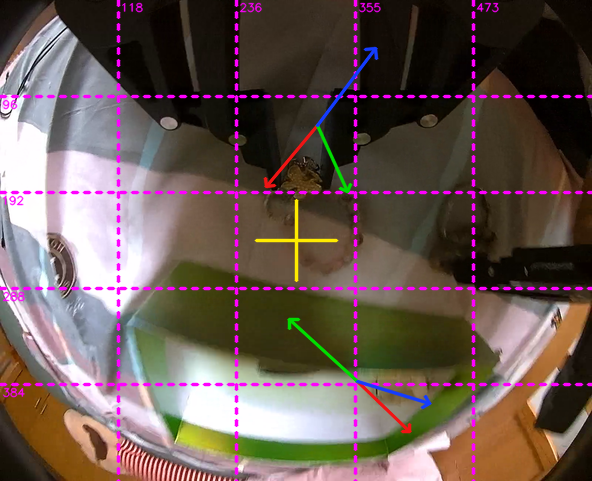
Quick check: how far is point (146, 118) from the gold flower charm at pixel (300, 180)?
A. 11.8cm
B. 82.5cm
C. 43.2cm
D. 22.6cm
A
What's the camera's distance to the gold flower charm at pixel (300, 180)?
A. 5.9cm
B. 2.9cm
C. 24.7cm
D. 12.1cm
D
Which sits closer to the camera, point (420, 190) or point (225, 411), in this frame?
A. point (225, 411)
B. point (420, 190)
B
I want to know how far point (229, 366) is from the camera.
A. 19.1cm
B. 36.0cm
A
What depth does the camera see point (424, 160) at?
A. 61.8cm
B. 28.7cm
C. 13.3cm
C
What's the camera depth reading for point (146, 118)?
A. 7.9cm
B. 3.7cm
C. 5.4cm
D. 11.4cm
D
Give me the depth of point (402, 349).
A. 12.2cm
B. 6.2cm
A
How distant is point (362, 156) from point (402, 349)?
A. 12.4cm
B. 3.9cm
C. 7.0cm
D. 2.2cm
A
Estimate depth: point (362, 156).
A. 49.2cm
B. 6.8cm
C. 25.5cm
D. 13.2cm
D
